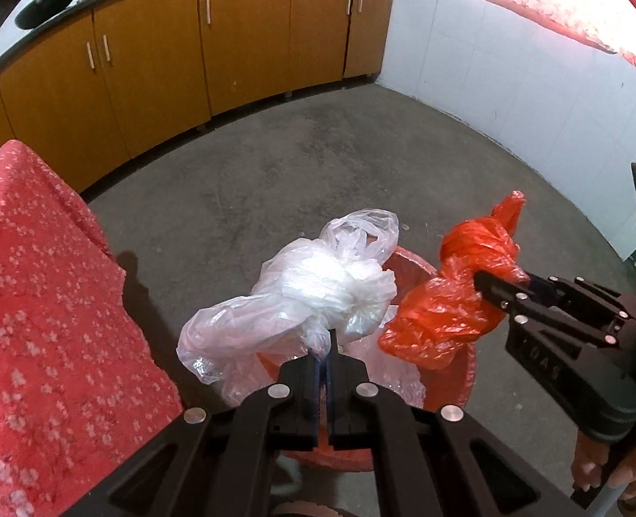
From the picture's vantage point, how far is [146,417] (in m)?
0.189

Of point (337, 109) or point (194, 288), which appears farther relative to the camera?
point (337, 109)

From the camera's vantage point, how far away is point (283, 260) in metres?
0.117

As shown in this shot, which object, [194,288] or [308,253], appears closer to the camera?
[308,253]

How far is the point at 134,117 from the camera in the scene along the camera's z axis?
0.721 meters

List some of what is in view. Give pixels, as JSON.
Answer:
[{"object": "clear bag", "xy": [307, 300]}]

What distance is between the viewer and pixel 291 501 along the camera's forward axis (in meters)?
0.357

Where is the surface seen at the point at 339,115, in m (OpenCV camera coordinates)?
(0.096, -0.668, 1.136)

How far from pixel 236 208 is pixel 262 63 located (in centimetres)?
72.5

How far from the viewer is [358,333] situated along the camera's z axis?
12.5 cm

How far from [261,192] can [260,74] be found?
641 millimetres

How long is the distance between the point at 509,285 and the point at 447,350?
0.058m

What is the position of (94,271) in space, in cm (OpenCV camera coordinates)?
(-37.3, 1.7, 33.7)

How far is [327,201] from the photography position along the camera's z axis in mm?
787

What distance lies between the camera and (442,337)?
15.3 cm

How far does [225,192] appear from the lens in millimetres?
797

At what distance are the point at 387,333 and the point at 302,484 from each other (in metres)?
0.448

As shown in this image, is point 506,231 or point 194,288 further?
point 194,288
